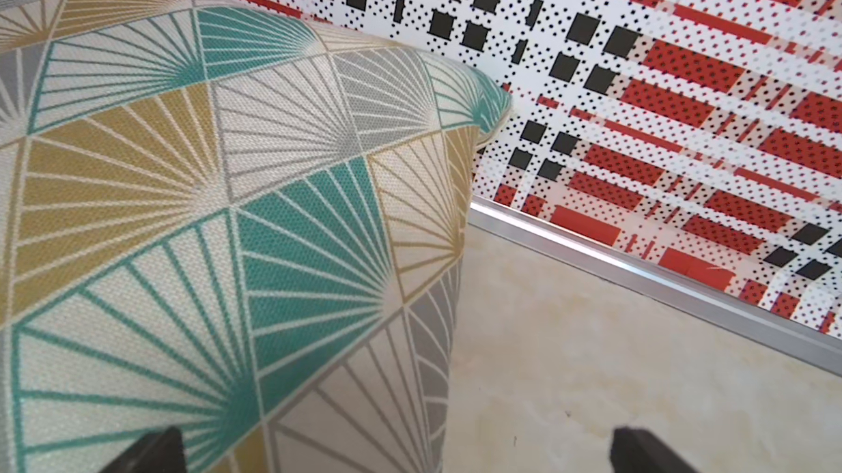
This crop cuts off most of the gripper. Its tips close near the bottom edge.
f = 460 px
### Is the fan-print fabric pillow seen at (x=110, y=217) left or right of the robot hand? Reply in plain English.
To reach the fan-print fabric pillow seen at (x=110, y=217), the hand has to go left.

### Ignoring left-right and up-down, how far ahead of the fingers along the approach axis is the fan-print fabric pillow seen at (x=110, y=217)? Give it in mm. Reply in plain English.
The fingertips would draw even with the fan-print fabric pillow seen at (x=110, y=217) after a forward move of 81 mm.

